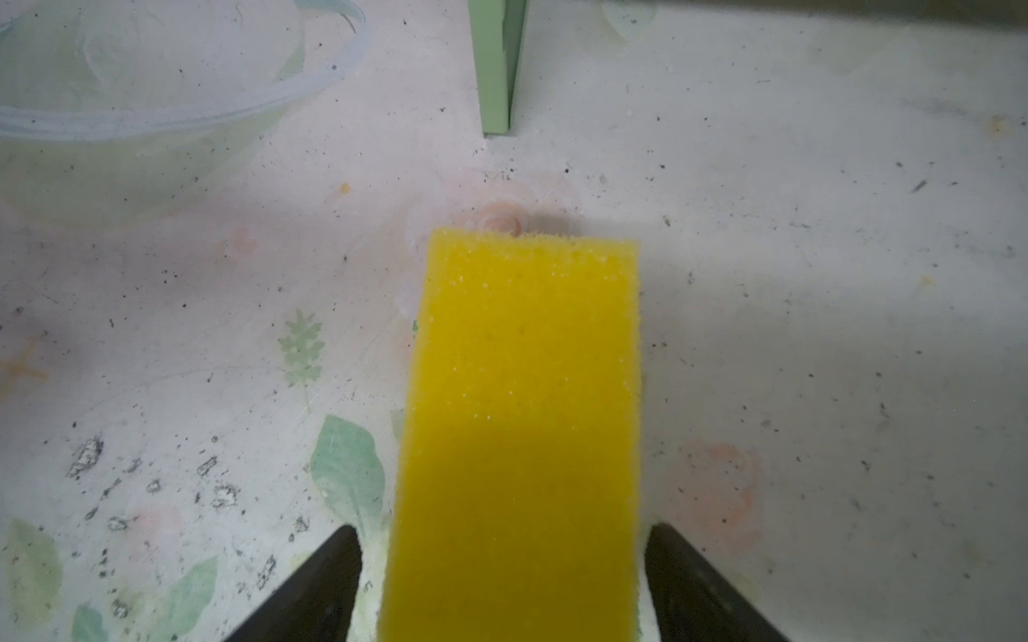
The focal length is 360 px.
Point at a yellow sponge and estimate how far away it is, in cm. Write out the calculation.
Location: (512, 544)
Edges: (404, 435), (638, 440)
Apparent size = sqrt((638 - 404)**2 + (440 - 435)**2) = 234 px
Actual size ~ 6.7 cm
Depth = focal length * actual size / apparent size = 360 * 6.7 / 234 = 10.3 cm
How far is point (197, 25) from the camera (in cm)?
22.4
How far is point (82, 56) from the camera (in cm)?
22.1
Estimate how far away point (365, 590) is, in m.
0.152
